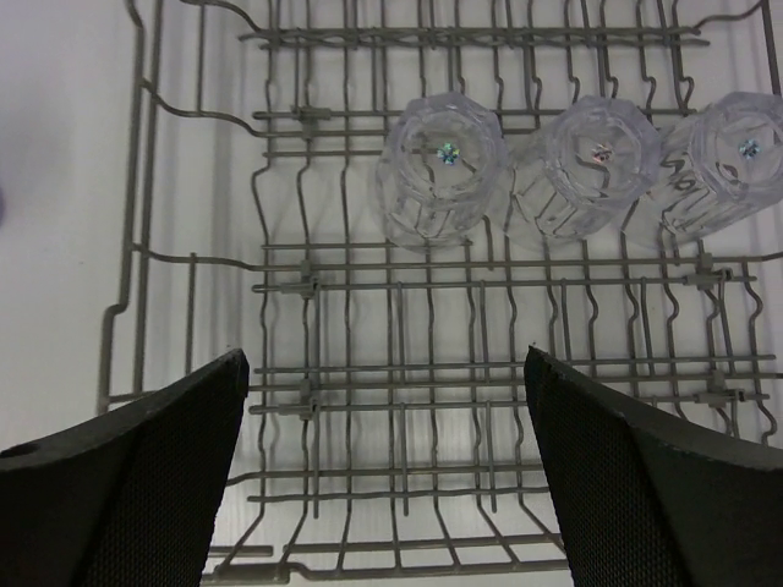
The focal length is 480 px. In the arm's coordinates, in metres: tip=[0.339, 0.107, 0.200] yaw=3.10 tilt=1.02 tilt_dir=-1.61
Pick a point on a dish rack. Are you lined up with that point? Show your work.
Dish rack: at (387, 461)
Where the gripper would land if lowered vertically: (384, 367)
Offset right in the image ≈ 0.003 m
Offset up in the image ≈ -0.064 m
Image right, in the arm's axes = (cos(yaw), sin(yaw)) = (cos(3.10), sin(3.10)) = (-0.999, 0.042)
Image up, in the arm's axes = (-sin(yaw), cos(yaw)) = (-0.042, -0.999)
Move = offset right × image right + offset up × image up = 0.003 × (-0.999, 0.042) + (-0.064) × (-0.042, -0.999) = (0.000, 0.064) m
Goal = tip + move = (0.339, 0.107) + (0.000, 0.064) = (0.339, 0.171) m
Length of the move = √(0.000² + 0.064²) = 0.064 m
Lined up (within 0.02 m)? 0.064 ≥ 0.02, so no
